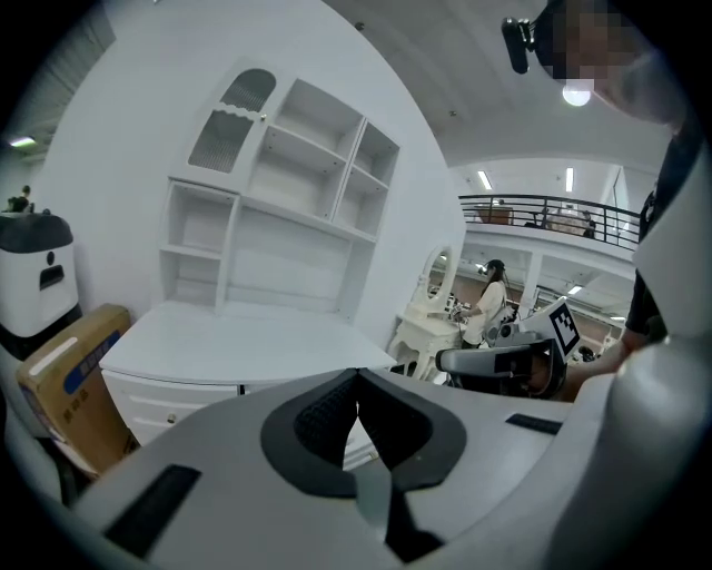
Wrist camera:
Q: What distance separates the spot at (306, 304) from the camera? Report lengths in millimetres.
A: 1047 mm.
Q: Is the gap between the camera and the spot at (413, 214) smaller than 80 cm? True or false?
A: False.
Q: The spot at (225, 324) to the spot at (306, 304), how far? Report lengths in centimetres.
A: 52.5 cm.
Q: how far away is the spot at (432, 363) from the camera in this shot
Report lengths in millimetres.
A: 1455 mm.
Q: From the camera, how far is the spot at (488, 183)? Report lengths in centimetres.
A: 395.6 cm.
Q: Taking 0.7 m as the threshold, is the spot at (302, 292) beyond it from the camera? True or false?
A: True.
